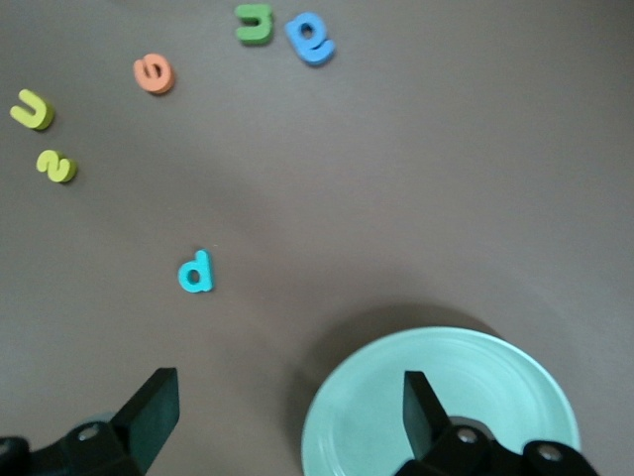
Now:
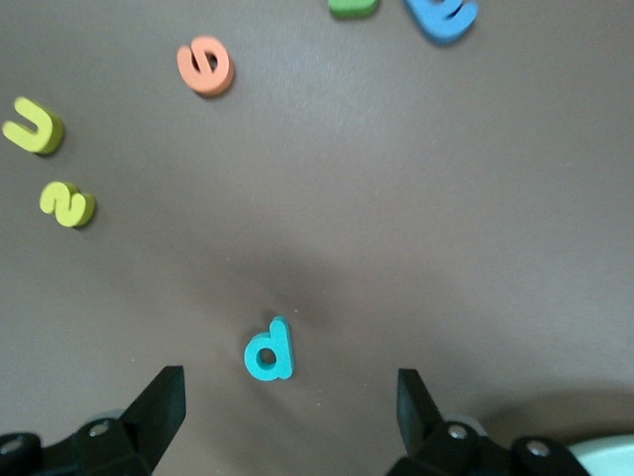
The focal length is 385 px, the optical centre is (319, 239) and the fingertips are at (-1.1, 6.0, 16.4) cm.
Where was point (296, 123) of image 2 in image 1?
[218, 114]
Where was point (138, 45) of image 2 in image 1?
[106, 57]
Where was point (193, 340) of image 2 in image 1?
[143, 264]
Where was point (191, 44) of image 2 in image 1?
[143, 59]
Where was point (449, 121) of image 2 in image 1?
[319, 116]
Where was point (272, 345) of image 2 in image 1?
[197, 268]
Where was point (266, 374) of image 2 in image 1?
[193, 287]
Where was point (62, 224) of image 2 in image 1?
[53, 180]
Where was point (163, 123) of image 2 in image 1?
[125, 111]
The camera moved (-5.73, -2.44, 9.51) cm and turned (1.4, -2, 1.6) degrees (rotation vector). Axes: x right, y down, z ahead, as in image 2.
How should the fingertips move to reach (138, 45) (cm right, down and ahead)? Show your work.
Match in image 1: (106, 57)
Lens distortion: small
With the camera's turn undone = (106, 57) rotated by (-1.4, 2, -1.6) degrees = (121, 77)
Shift in y = 77 − 45 = 32 px
Pixels from centre = 77 − 239 = -162 px
Depth = (focal length × move down − pixels from centre × move ahead) / shift = (385 × (-2.44) − (-162) × 9.51) / 32 = (-939.4 − (-1540.62)) / 32 = 601.22 / 32 = 18.8 cm
Right of the camera ≈ -9.0 cm
Down from the camera ≈ -9.6 cm
From the fingertips = (right, down, depth) − fingertips = (-9.0, -9.6, 18.8) − (-1.1, 6.0, 16.4) = (-7.9, -15.6, 2.4) cm
Would closing now pinch that exact spot? no
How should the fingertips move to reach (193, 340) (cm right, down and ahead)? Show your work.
Match in image 1: (143, 264)
Lens distortion: small
With the camera's turn undone = (143, 264) rotated by (-1.4, 2, -1.6) degrees = (160, 278)
Shift in y = 278 − 340 = -62 px
Pixels from centre = 278 − 239 = 39 px
Depth = (focal length × move down − pixels from centre × move ahead) / shift = (385 × (-2.44) − 39 × 9.51) / (-62) = (-939.4 − 370.89) / (-62) = -1310.29 / (-62) = 21.1 cm
Right of the camera = (x − centre x) × depth / focal length = (193 − 319) × 21.1 / 385 = -6.9 cm
Down from the camera = (y − centre y) × depth / focal length = (340 − 239) × 21.1 / 385 = 5.5 cm
From the fingertips = (right, down, depth) − fingertips = (-6.9, 5.5, 21.1) − (-1.1, 6.0, 16.4) = (-5.8, -0.5, 4.7) cm
Would closing now pinch that exact spot? no
